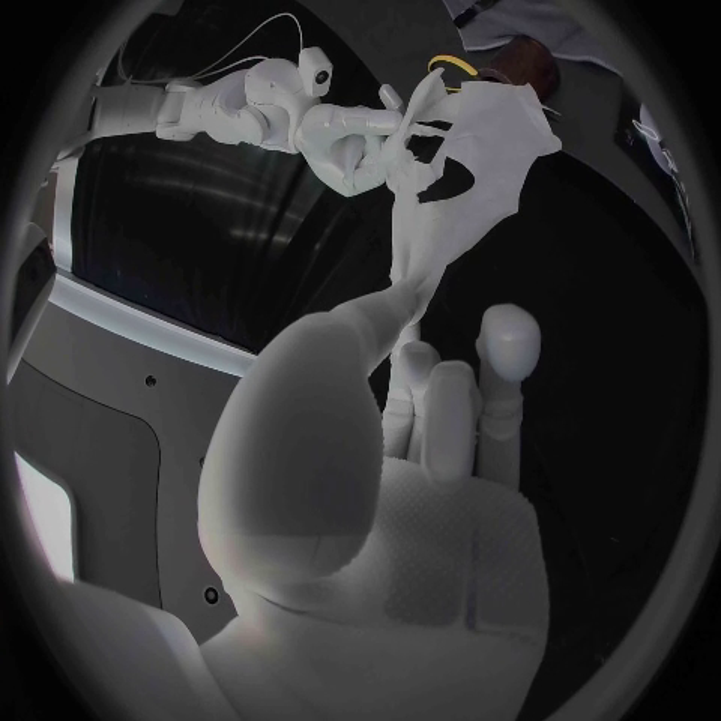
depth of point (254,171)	77.9 centimeters.
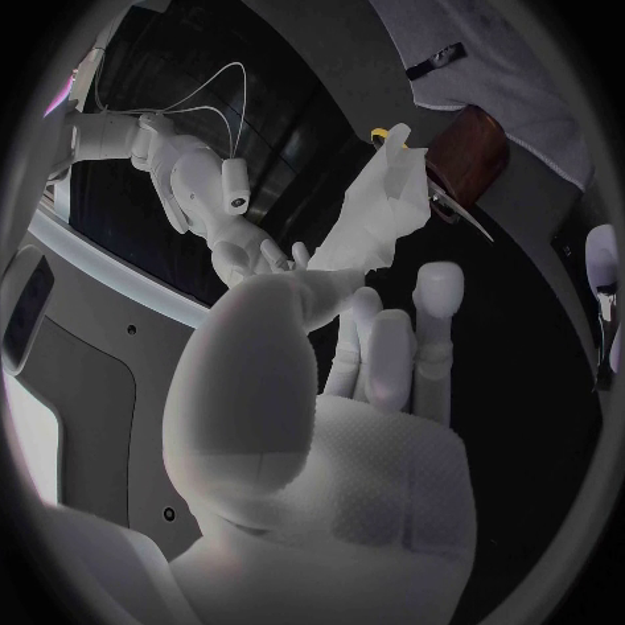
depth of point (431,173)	15.8 centimeters.
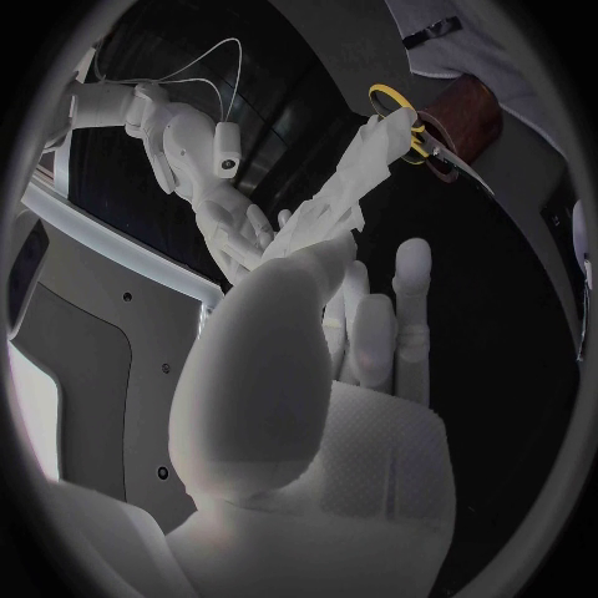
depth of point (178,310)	106.8 centimeters.
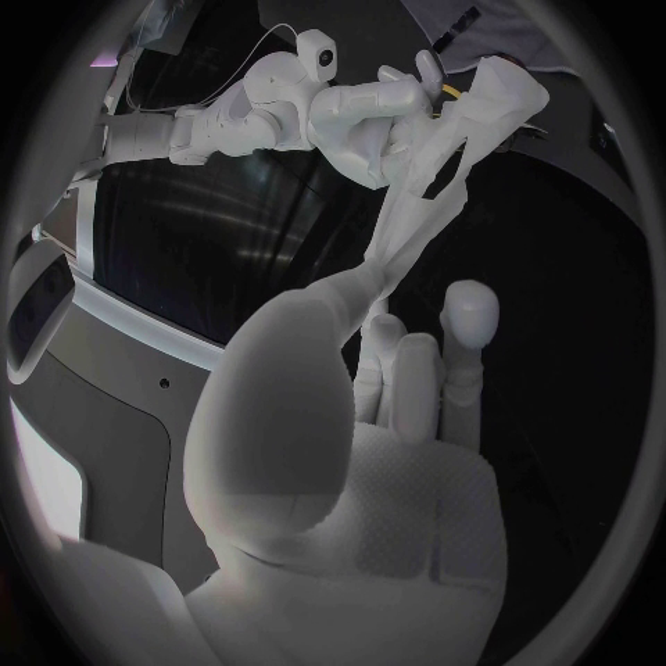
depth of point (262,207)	95.8 centimeters.
